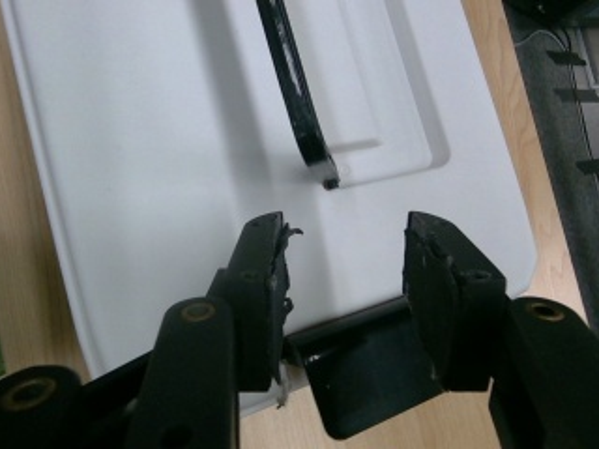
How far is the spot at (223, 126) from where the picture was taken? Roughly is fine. 137 mm
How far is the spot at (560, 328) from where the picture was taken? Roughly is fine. 63 mm
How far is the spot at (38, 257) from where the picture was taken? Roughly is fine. 242 mm
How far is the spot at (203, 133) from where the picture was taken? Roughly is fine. 135 mm
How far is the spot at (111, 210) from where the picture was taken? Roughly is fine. 123 mm
